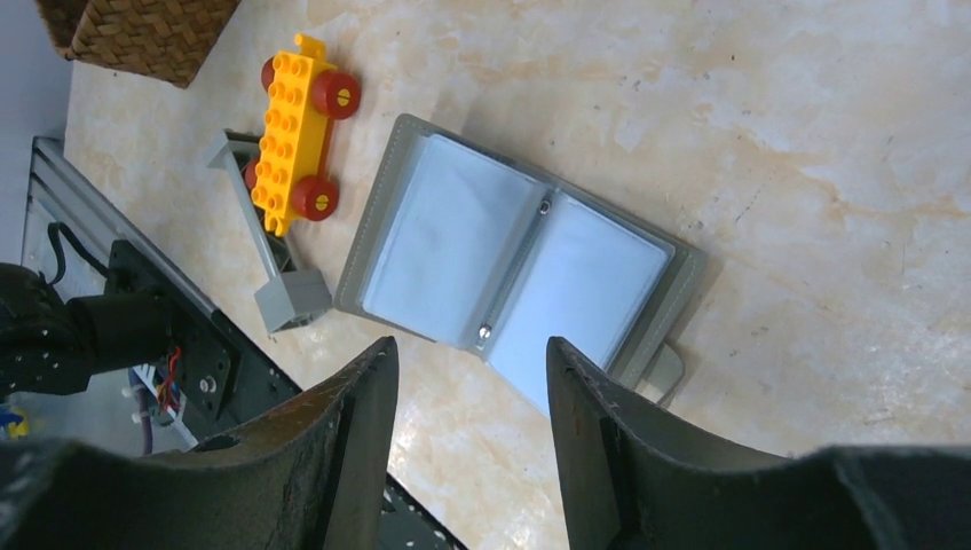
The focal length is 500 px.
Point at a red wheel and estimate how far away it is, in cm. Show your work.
Pixel: (334, 88)
Opposite edges: (310, 95), (360, 95)
Size in pixels = 360 - 310 = 50 px
Actual size ≈ 2.8 cm
Depth = focal length × actual size / size in pixels = 500 × 2.8 / 50 = 28.0 cm
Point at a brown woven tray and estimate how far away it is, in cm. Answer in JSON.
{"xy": [143, 37], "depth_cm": 33.1}
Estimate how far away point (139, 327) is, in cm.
39.0
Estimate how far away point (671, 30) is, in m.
0.208
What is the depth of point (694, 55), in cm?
20.4
